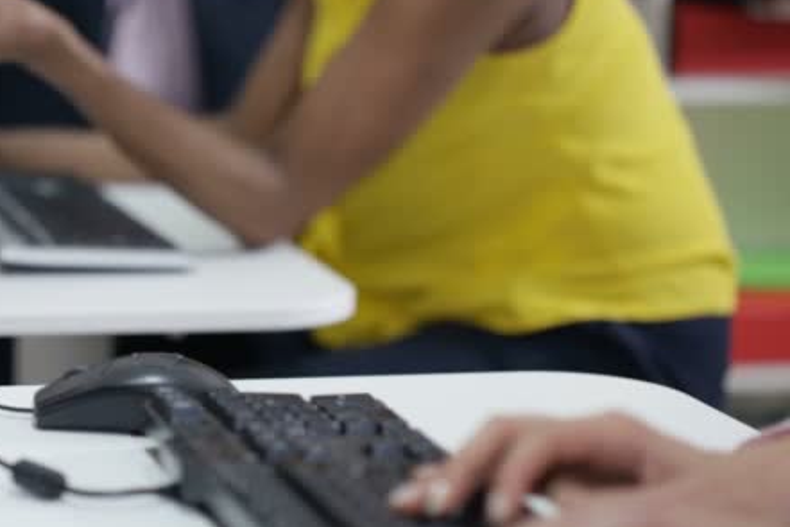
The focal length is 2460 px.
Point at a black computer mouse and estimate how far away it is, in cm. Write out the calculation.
Pixel: (119, 393)
Endpoints: (34, 413), (217, 371)
Size in pixels = sqrt((217 - 34)**2 + (413 - 371)**2) = 188 px
Physical size ~ 10.6 cm
Depth = focal length * physical size / size in pixels = 2460 * 10.6 / 188 = 138.7 cm
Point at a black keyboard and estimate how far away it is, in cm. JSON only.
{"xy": [67, 214], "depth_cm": 205.7}
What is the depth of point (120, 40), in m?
2.934
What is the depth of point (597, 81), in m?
2.086
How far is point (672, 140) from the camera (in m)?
2.143
